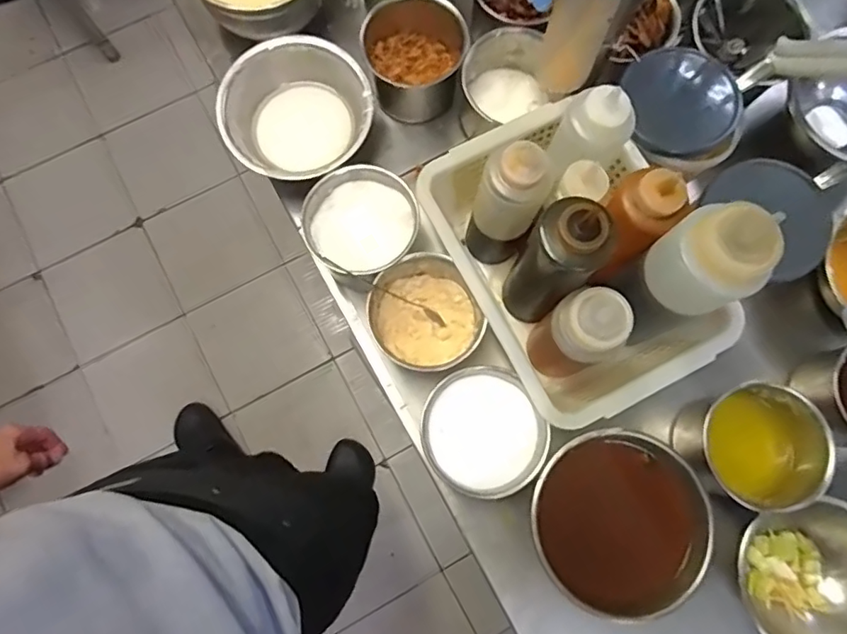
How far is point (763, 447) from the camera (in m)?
0.505
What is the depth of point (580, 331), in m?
0.512
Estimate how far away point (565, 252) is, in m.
0.498
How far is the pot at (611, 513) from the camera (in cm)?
55.7
